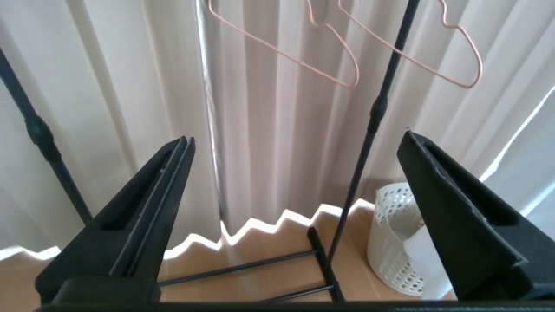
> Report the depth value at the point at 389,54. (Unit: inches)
36.0 inches
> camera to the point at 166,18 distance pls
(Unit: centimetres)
67.8 centimetres
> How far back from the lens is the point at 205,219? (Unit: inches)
47.0 inches
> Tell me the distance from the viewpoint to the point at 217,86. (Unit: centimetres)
82.5 centimetres
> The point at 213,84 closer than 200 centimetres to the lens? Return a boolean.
True
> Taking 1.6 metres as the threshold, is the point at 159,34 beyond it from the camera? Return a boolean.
False
